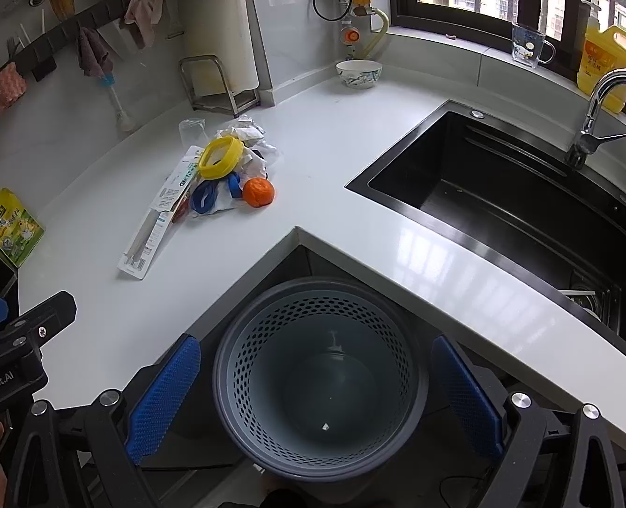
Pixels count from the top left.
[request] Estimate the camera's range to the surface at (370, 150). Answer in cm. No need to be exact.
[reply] Close to 47 centimetres.
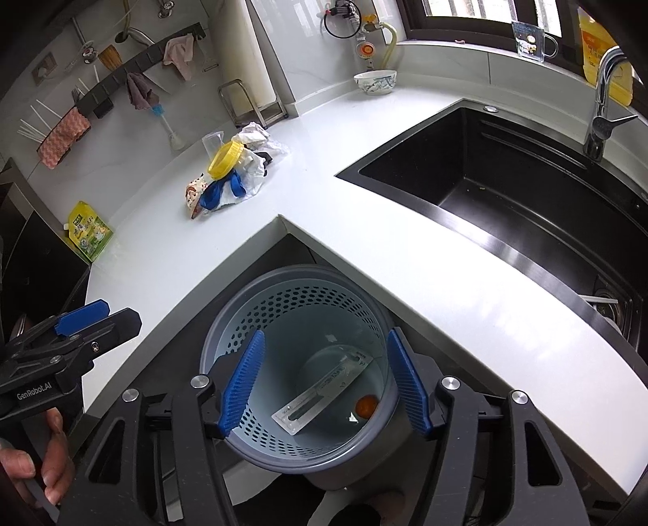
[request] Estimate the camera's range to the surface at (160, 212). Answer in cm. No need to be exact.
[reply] Close to 49 centimetres.
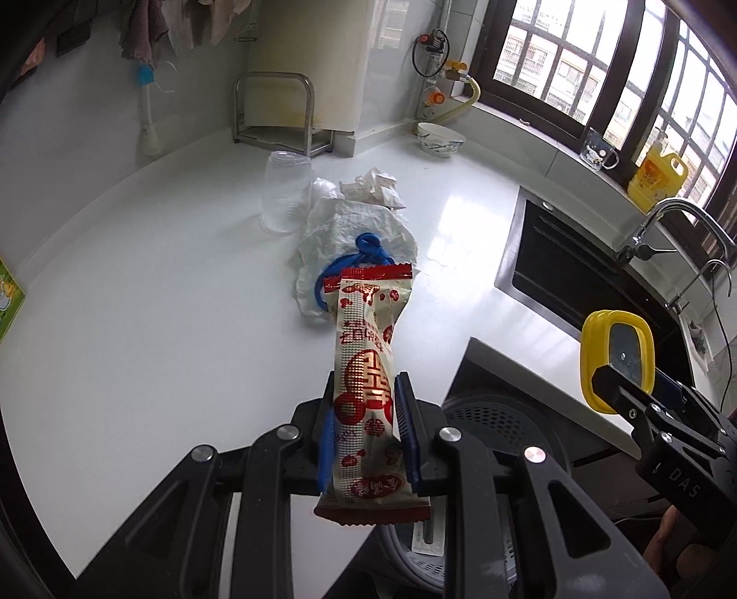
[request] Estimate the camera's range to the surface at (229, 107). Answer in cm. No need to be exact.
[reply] Close to 43 centimetres.
